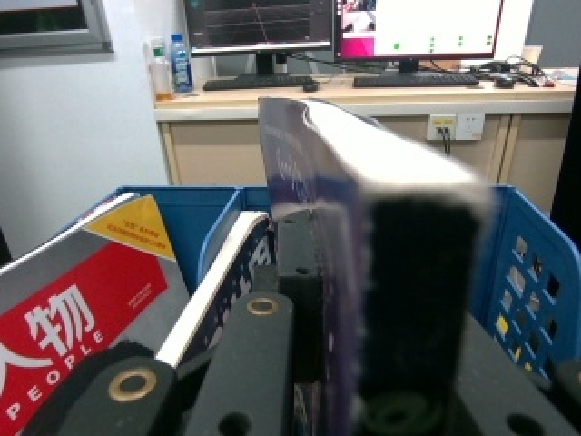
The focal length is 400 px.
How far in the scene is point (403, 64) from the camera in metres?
1.57

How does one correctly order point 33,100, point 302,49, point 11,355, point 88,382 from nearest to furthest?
point 11,355 < point 88,382 < point 33,100 < point 302,49

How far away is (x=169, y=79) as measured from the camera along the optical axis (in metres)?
1.37

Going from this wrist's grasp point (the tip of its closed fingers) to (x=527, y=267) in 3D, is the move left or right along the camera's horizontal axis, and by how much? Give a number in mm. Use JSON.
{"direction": "right", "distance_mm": 120}

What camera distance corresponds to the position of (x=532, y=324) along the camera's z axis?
20.5cm

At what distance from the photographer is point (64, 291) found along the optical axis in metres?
0.20

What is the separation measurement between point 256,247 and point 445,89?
4.260ft

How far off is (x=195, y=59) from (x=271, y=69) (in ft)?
1.05

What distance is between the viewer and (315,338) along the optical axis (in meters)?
0.08

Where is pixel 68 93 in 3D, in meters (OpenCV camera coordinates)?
(-0.771, -0.432, 1.354)

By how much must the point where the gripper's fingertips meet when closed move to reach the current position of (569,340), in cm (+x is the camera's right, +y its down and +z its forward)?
(11.4, 4.7, 5.9)

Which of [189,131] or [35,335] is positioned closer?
[35,335]

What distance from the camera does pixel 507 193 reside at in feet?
0.76

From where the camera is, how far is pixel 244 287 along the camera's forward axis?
205 millimetres

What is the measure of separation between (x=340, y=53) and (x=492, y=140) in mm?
667

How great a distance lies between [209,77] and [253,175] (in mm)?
582

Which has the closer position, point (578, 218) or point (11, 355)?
point (11, 355)

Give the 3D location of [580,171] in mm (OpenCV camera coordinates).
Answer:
(788, -126, 1067)

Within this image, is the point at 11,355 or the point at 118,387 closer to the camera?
the point at 118,387

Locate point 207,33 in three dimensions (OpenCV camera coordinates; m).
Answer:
(-0.334, -0.745, 1.585)

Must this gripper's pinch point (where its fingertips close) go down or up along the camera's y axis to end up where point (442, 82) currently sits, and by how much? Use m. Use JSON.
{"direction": "up", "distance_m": 0.474}

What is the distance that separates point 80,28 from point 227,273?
4.624ft

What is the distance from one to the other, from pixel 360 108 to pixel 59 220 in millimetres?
1267

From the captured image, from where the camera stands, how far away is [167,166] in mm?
1455

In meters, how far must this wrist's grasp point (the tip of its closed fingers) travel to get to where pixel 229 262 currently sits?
0.09

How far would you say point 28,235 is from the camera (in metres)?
1.64

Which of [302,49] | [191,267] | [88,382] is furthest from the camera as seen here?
[302,49]
